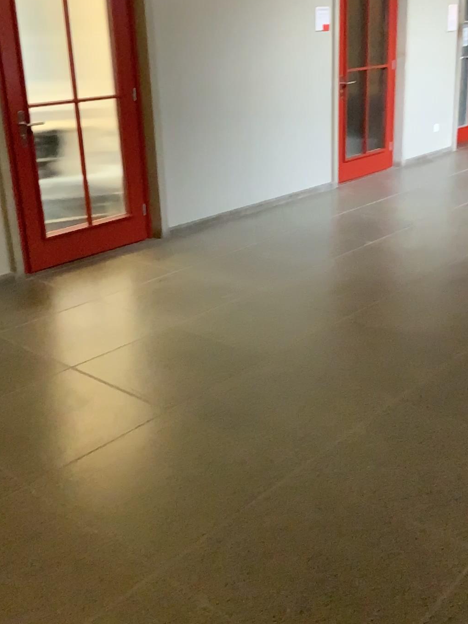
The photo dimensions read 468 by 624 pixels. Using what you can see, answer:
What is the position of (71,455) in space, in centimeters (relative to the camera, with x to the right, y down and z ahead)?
(-62, 54, 282)

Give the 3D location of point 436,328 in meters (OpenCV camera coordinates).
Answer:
(1.06, 0.08, 3.84)

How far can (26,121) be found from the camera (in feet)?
15.3

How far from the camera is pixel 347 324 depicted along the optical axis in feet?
12.9

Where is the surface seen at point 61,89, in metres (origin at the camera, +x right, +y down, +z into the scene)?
(-1.15, -1.47, 4.78)

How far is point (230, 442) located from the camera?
2884 millimetres

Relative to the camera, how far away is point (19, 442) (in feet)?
9.61

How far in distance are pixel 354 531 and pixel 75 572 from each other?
0.86m

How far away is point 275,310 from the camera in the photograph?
4.16 m

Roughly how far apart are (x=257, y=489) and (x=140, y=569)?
0.52m

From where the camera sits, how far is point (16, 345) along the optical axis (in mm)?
3829

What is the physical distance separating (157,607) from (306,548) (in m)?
0.48

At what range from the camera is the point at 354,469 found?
8.76 feet

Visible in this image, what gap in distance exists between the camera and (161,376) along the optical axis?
344 cm

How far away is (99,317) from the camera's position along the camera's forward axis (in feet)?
13.7
